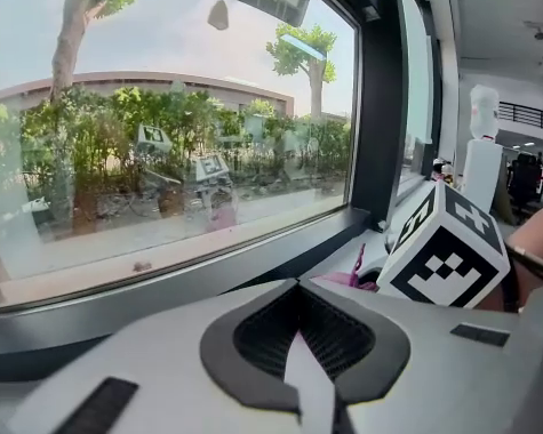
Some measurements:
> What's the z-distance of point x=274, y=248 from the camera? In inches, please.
Somewhere near 11.5 in.
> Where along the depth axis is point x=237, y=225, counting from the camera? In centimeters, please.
Roughly 30.3 cm.
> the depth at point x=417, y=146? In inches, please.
Point x=417, y=146 sits about 39.7 in away.
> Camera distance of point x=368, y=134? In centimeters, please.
37.9 cm, roughly.
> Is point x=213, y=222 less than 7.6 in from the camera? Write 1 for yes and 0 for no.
0
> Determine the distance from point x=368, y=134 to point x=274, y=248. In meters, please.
Around 0.379 m.
